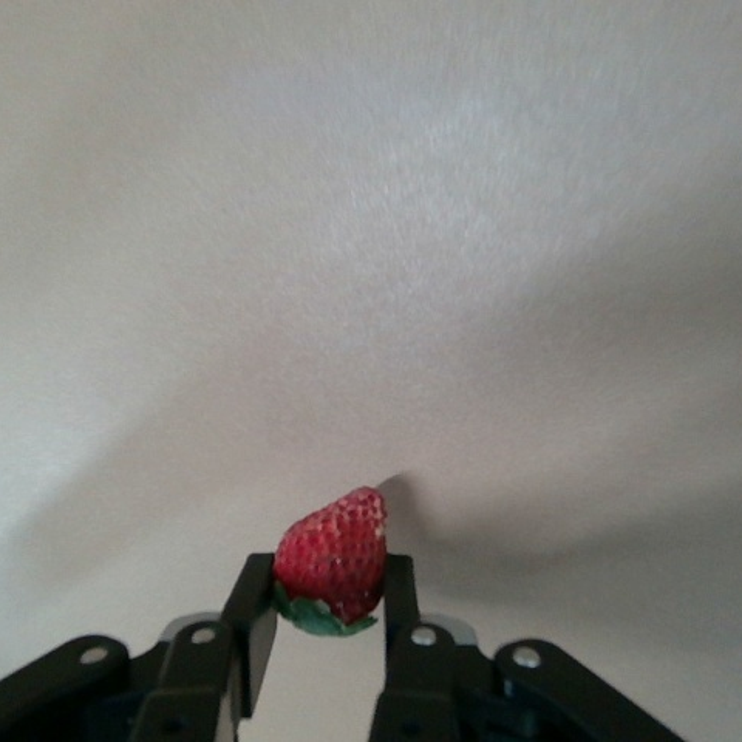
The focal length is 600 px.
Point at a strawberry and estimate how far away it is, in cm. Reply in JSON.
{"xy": [328, 568], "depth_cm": 14.2}
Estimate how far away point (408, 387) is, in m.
0.164
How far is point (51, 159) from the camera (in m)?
0.197
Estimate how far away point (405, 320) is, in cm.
16.0
